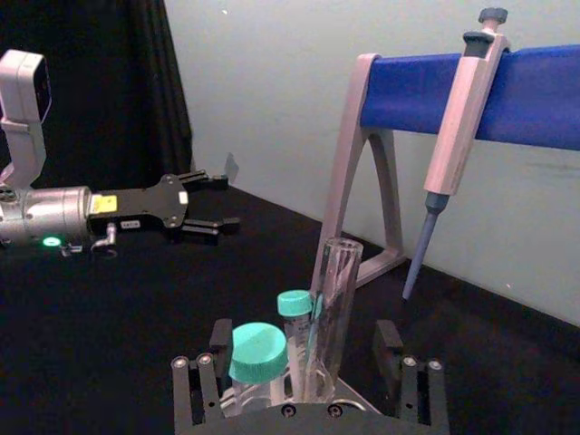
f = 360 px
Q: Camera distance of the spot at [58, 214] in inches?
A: 13.2 inches.
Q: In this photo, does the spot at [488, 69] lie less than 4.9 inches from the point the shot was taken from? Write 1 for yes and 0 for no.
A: 0
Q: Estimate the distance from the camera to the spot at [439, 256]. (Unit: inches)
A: 19.0 inches.
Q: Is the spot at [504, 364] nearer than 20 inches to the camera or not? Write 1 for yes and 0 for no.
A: 1
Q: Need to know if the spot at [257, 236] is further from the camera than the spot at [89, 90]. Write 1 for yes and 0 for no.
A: 0
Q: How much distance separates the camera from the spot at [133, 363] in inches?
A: 13.4 inches.
